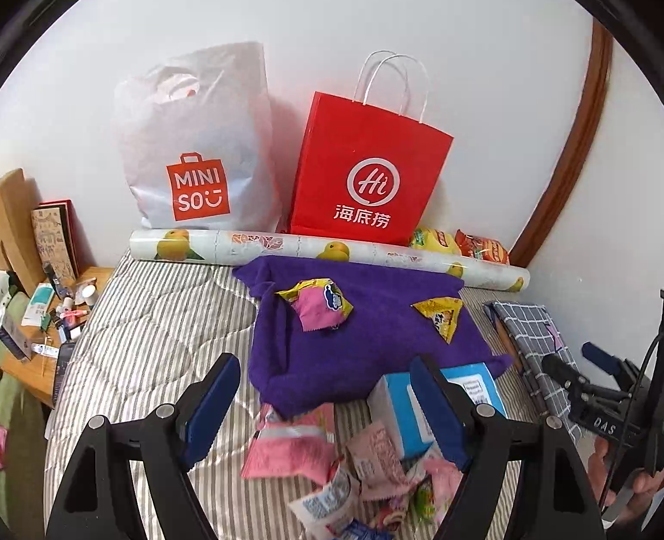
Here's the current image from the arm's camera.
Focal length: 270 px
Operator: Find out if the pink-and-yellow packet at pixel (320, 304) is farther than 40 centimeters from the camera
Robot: No.
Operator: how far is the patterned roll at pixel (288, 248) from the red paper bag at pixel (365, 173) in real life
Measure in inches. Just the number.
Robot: 6.5
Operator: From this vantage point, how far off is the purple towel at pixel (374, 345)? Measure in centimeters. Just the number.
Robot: 34.0
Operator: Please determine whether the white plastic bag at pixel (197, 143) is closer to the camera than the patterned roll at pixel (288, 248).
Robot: Yes.
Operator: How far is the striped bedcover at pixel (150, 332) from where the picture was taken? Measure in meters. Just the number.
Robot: 0.267
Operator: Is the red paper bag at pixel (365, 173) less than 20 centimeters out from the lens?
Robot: No.
